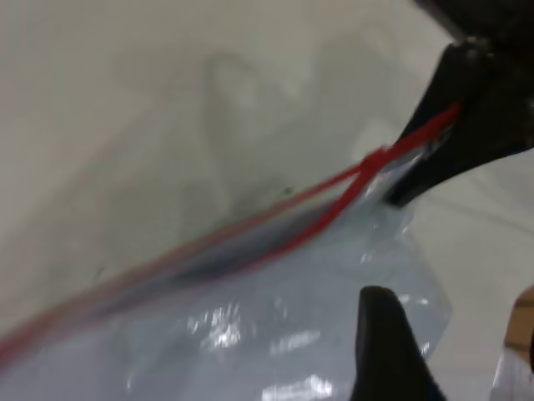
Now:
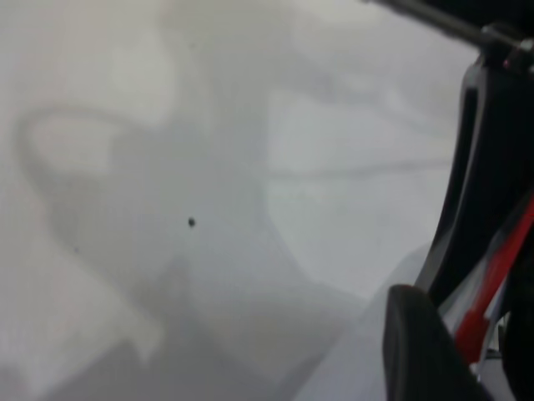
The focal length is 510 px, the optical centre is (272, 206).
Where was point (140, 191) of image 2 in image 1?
[263, 157]
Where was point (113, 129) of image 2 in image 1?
[258, 112]
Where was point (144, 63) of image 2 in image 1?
[290, 79]
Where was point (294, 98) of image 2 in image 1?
[389, 134]
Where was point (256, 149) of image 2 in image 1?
[350, 159]
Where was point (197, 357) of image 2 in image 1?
[268, 280]
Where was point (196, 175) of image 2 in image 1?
[302, 161]
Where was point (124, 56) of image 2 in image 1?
[279, 70]
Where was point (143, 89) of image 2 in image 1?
[284, 94]
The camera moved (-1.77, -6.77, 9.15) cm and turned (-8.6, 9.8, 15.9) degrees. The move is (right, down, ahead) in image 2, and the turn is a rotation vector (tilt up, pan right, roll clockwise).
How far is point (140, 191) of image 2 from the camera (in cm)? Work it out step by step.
Match in image 1: (263, 157)
Lens distortion: small
Corrected for the turn = (263, 157) rotated by (8.6, -9.8, -15.9) degrees = (149, 94)
Parallax in y = 94 - 191 = -97 px
Pixels from centre = 94 - 206 = -112 px
Depth = (focal length * move down - pixels from centre * move ahead) / parallax = (510 * (-6.77) - (-112) * 9.15) / (-97) = (-3452.7 - (-1024.8)) / (-97) = -2427.9 / (-97) = 25.0 cm
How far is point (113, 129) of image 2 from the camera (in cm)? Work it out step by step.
Match in image 1: (258, 112)
Lens distortion: small
Corrected for the turn = (258, 112) rotated by (8.6, -9.8, -15.9) degrees = (130, 48)
Parallax in y = 48 - 129 = -81 px
Pixels from centre = 48 - 206 = -158 px
Depth = (focal length * move down - pixels from centre * move ahead) / parallax = (510 * (-6.77) - (-158) * 9.15) / (-81) = (-3452.7 - (-1445.7)) / (-81) = -2007 / (-81) = 24.8 cm
